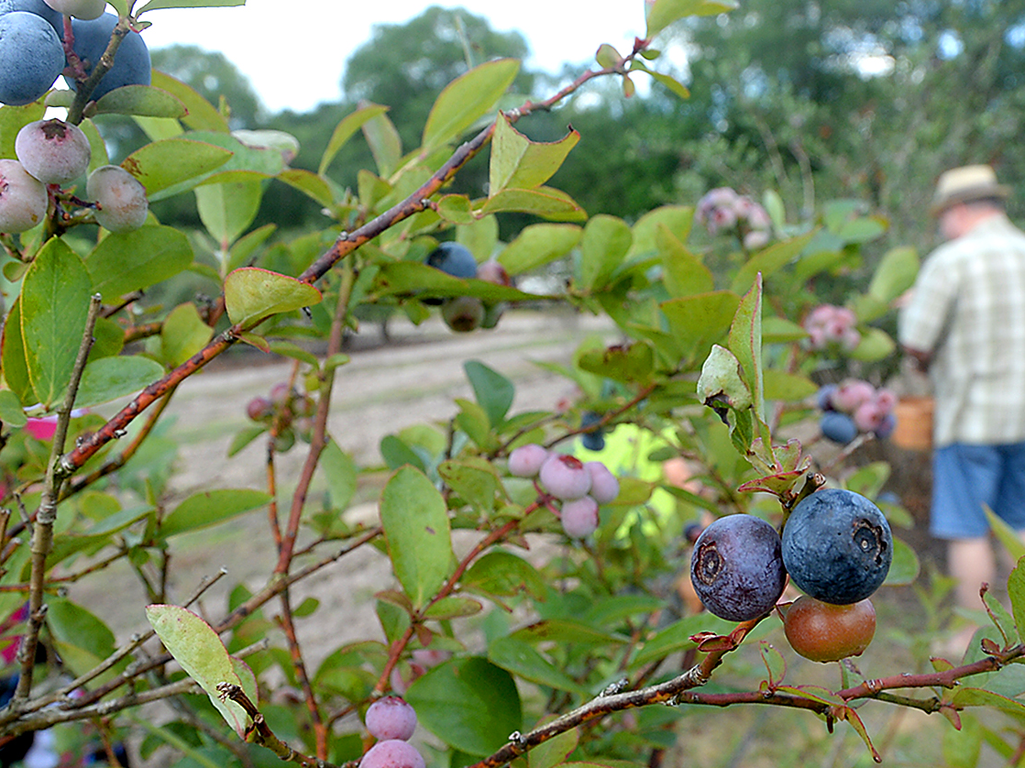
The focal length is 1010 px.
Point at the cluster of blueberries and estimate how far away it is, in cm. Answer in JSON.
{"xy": [801, 558], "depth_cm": 14.2}
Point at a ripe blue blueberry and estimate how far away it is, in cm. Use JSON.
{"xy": [836, 547], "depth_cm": 14.1}
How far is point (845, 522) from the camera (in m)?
0.142
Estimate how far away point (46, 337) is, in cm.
16.9
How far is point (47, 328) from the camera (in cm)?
16.9
